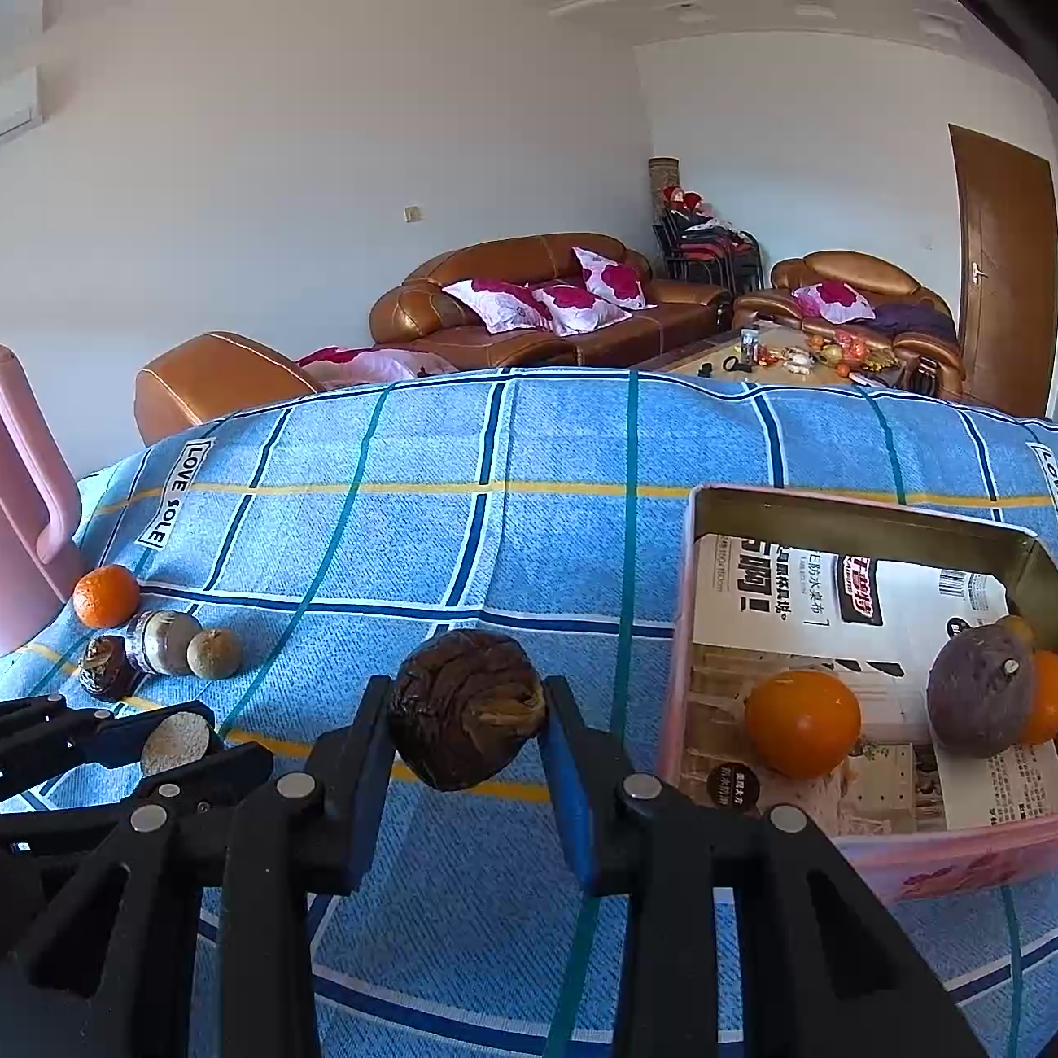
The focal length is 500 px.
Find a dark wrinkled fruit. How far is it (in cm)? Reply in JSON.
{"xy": [468, 721], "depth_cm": 10.0}
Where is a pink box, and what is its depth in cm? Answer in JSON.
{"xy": [865, 522], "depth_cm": 17.0}
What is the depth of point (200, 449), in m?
0.344
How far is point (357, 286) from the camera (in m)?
2.200
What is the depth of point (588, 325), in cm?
212.7
